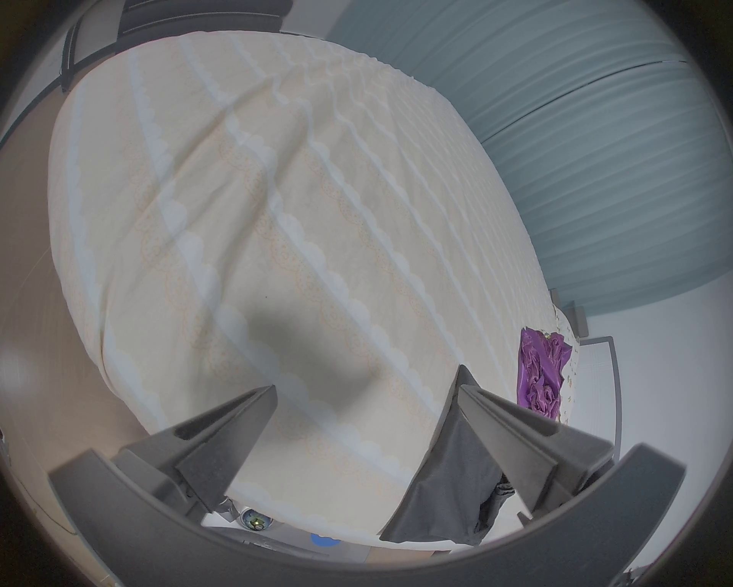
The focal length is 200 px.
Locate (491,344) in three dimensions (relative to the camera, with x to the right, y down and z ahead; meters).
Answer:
(0.218, 0.088, 0.300)

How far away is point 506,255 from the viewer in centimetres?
47.4

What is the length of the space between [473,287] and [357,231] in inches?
8.67

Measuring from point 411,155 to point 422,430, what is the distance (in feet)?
1.228

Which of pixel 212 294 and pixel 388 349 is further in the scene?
pixel 388 349

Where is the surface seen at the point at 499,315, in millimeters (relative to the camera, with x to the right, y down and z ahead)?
(264, 42, 344)

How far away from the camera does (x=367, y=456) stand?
134mm

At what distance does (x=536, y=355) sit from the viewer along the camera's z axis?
1.272ft

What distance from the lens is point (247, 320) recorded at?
0.363 feet

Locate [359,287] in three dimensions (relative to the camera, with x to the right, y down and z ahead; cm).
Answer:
(-0.5, -0.5, 16.5)

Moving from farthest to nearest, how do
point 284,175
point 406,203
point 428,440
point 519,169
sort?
point 519,169 > point 406,203 > point 428,440 > point 284,175

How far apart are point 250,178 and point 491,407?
197 mm

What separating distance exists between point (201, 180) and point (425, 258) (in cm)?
22.8

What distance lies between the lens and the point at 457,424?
0.597 ft

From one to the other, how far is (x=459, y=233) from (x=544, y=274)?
164.5 centimetres

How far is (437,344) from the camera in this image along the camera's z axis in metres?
0.210

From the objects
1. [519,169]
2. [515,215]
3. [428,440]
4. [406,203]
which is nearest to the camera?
[428,440]

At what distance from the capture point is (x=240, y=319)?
0.108 m

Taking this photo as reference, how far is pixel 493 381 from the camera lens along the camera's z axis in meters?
0.284

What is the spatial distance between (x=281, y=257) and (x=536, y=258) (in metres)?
1.399

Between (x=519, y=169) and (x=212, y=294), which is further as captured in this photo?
(x=519, y=169)

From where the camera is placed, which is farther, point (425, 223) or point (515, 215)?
point (515, 215)

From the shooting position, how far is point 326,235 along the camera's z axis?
158 millimetres
